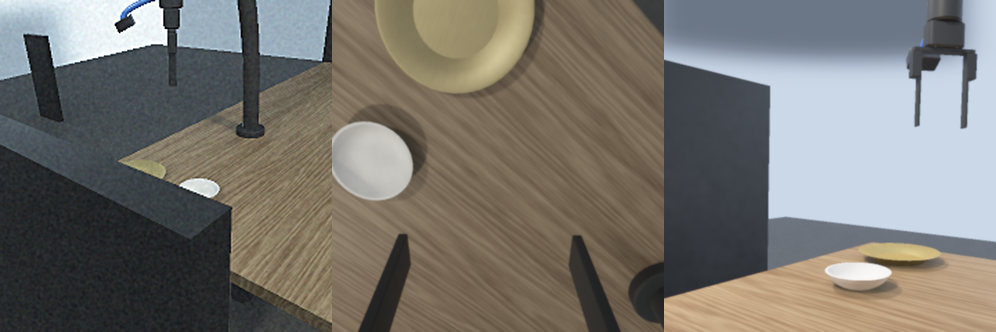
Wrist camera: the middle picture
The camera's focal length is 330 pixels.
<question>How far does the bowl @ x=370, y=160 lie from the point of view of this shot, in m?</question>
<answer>0.379 meters</answer>
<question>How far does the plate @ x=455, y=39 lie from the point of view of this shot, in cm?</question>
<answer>32.9 centimeters</answer>
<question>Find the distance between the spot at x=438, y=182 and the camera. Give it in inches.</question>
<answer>15.5 inches</answer>
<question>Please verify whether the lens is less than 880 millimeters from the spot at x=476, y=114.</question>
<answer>yes</answer>
